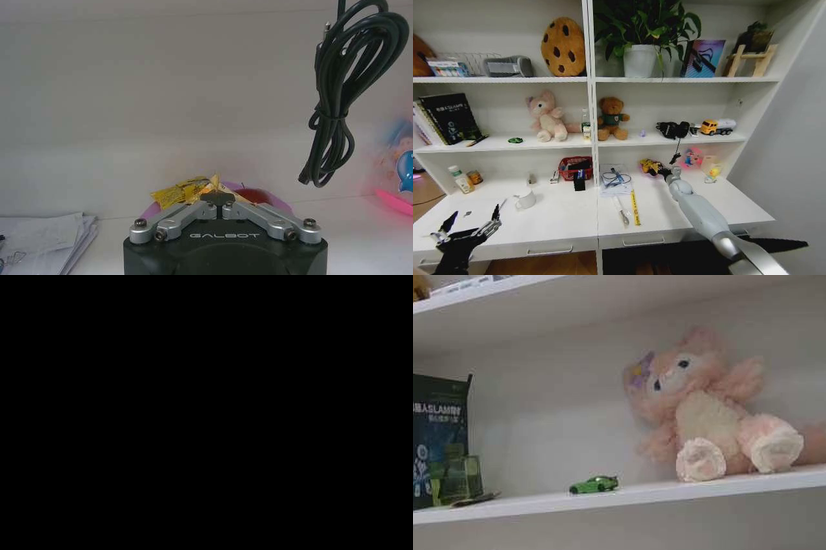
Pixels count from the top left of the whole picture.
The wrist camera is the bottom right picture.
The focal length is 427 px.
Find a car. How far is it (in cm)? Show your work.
Position in the image: (592, 484)
Endpoints: (569, 487), (618, 482)
Size in pixels = sqrt((618 - 569)^2 + (487 - 482)^2) = 49 px
Actual size: about 7.9 cm
Depth = focal length * actual size / size in pixels = 427 * 7.9 / 49 = 68.8 cm
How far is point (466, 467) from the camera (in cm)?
80.4
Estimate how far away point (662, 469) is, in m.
0.827
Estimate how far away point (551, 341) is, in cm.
88.3
